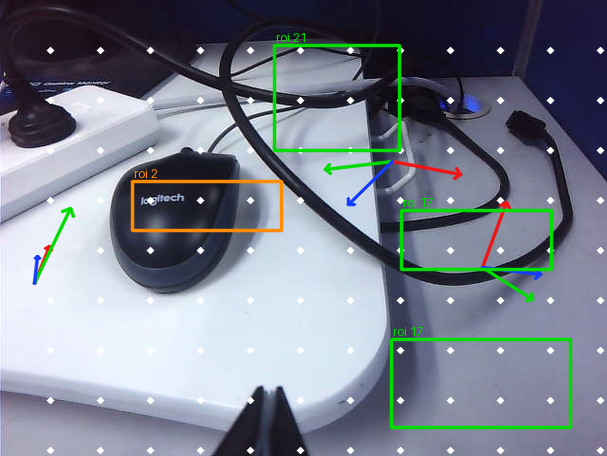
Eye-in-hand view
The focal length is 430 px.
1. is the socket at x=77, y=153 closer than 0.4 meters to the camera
yes
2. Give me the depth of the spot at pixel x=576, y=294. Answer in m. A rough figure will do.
0.27 meters
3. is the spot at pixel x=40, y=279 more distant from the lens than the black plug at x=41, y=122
no
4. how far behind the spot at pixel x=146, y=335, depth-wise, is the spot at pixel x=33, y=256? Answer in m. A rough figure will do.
0.04 meters
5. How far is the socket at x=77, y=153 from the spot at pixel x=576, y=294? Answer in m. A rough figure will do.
0.33 meters
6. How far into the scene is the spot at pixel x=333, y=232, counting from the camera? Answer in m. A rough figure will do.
0.23 meters
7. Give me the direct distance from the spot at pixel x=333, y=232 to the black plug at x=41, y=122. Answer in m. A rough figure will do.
0.19 meters
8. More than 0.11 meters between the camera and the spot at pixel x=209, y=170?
yes
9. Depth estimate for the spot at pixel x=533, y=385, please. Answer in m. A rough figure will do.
0.22 meters
